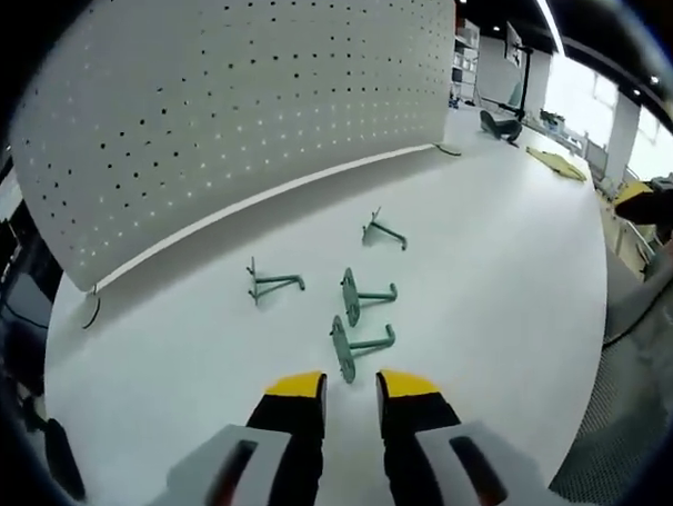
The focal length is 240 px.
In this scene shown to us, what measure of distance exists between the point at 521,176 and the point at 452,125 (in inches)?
15.60

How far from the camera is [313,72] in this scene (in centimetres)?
22.5

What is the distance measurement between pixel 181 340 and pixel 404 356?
0.576 feet

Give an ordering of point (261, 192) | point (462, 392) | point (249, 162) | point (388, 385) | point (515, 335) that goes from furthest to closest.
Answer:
point (261, 192) → point (249, 162) → point (515, 335) → point (462, 392) → point (388, 385)

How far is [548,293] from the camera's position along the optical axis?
0.166 m

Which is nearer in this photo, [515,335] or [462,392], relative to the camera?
[462,392]

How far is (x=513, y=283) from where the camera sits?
0.590 ft

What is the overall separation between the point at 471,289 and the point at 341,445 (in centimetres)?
16.1

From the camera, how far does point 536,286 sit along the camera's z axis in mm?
174

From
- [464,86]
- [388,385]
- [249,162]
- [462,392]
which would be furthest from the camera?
[464,86]

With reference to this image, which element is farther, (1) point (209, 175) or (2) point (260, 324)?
(1) point (209, 175)

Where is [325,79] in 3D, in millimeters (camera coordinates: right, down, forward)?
(-16, -220, 239)

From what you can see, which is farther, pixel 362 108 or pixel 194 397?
pixel 362 108

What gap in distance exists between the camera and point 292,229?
0.247 meters

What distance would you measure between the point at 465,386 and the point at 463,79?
4963 millimetres

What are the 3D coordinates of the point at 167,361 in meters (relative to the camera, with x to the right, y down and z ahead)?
(-0.139, 0.086, 0.139)

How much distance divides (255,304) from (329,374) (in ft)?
0.266

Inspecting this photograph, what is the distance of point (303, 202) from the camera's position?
28.4 centimetres

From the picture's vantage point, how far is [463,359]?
0.447ft

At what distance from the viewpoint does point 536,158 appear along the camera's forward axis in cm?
50.6

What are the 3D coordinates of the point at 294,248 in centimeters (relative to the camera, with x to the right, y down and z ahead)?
(-4.0, -0.4, 22.5)

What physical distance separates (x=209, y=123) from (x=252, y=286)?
179mm

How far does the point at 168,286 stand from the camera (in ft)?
0.640
